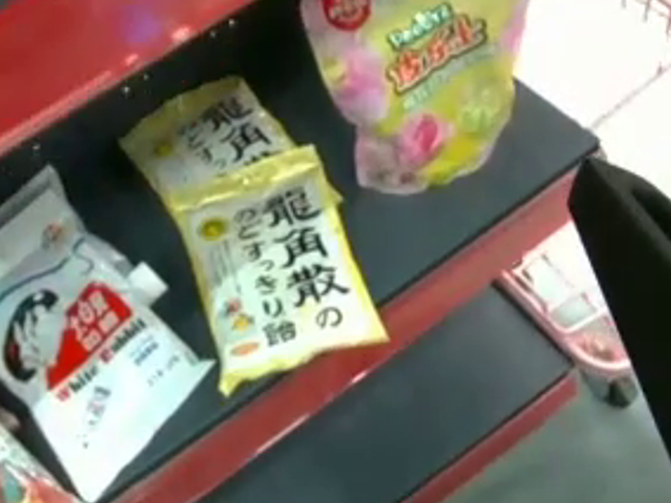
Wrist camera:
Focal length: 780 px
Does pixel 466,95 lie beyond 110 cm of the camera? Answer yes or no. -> No.
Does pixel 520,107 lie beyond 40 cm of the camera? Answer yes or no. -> Yes.
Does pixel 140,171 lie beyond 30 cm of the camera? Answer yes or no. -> Yes.
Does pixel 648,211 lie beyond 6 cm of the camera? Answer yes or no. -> Yes.
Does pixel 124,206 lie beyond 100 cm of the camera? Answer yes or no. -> No.
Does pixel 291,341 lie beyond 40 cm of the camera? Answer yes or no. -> Yes.
